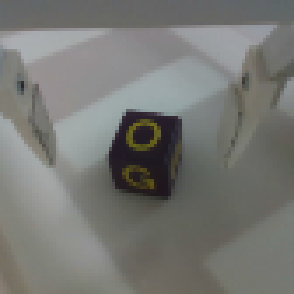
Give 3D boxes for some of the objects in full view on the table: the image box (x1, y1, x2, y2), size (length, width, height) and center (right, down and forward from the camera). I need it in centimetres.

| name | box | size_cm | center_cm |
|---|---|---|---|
| dark purple letter cube | [108, 112, 182, 196] | [3.8, 3.6, 3.5] | [0.1, 0.6, 22.3] |

